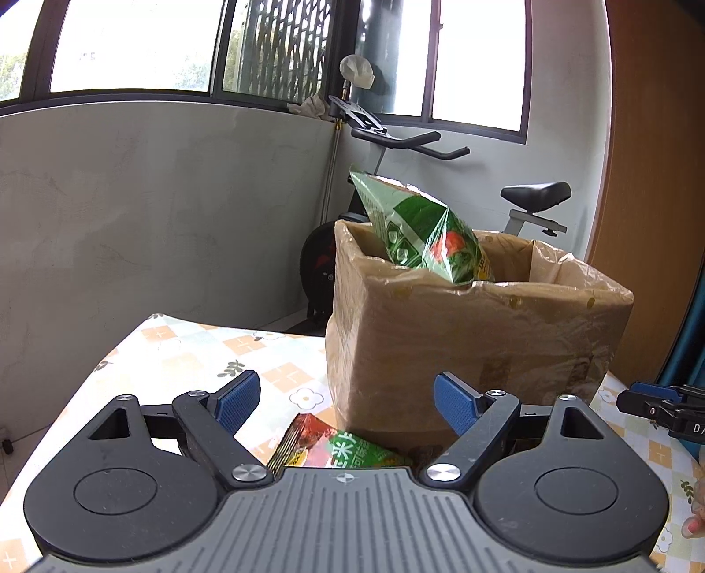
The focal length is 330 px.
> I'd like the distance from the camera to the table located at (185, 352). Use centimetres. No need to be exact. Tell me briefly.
The camera is 45 centimeters from the table located at (185, 352).
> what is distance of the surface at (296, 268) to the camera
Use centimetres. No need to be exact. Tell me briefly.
Looks like 158 centimeters.
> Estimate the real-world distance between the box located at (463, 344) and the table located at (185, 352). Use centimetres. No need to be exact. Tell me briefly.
They're about 40 centimeters apart.
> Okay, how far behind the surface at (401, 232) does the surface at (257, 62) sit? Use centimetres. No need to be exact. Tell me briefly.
My estimate is 93 centimeters.
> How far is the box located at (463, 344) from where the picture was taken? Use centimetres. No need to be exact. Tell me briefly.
Roughly 23 centimeters from the viewpoint.
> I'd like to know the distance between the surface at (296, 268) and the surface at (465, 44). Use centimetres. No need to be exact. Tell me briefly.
138 centimeters
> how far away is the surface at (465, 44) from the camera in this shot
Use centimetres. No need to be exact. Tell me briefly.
Approximately 114 centimeters.
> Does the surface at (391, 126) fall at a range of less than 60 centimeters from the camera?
no
